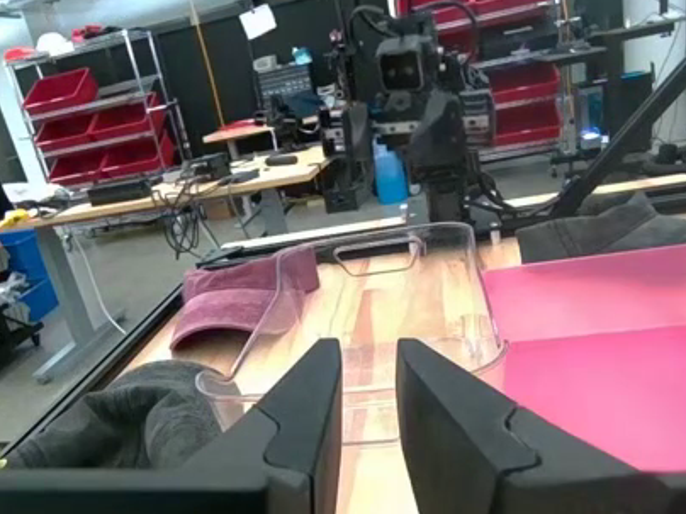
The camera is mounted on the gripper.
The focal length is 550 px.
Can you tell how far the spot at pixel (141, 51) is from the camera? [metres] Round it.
I'd estimate 4.3 metres.
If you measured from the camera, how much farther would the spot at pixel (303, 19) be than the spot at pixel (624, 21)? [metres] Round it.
About 0.6 metres.
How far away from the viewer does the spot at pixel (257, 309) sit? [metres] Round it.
It's about 0.6 metres away.
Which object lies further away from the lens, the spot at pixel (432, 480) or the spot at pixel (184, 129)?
The spot at pixel (184, 129) is farther.
